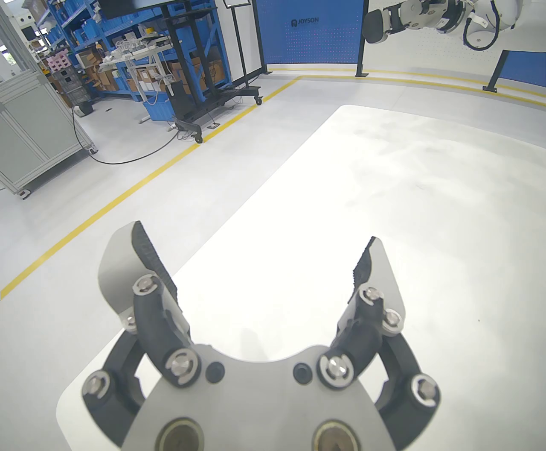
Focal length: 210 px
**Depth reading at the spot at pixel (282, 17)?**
259 cm.

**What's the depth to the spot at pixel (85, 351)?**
89 cm.

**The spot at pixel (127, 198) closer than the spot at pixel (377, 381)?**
No.

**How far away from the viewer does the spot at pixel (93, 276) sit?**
117 cm.

